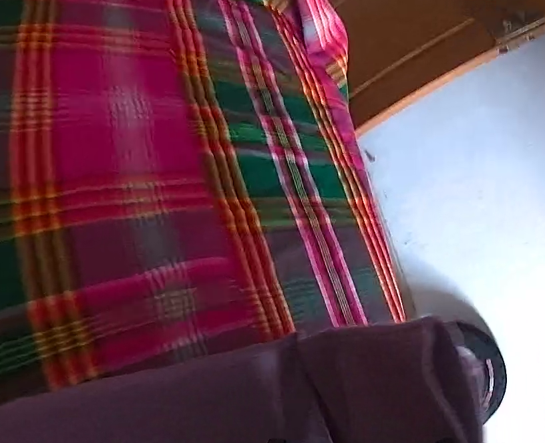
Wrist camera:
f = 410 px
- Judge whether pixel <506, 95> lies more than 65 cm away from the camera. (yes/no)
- Yes.
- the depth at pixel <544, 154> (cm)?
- Pixel <544, 154> sits about 111.6 cm away.
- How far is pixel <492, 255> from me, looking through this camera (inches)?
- I'd say 49.2 in.
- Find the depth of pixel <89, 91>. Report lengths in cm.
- Depth: 25.3 cm.
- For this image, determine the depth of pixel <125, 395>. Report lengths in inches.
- The depth is 6.5 in.
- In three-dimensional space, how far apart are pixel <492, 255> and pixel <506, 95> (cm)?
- It's about 57.7 cm.
